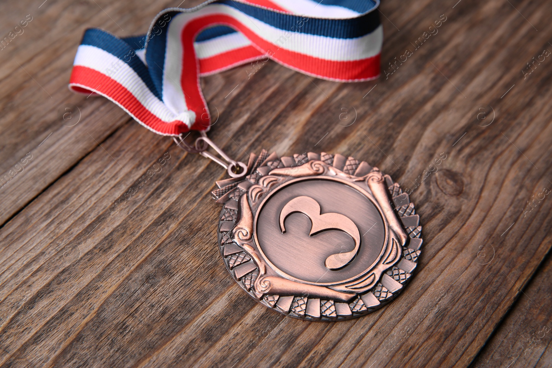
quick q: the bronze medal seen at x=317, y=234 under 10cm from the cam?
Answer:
Nope
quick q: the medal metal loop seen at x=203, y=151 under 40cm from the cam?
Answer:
Yep
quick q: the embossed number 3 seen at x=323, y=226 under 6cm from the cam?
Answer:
Nope
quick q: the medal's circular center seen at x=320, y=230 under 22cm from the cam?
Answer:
Yep
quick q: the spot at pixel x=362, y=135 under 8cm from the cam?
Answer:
Nope
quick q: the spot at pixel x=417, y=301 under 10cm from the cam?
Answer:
Nope
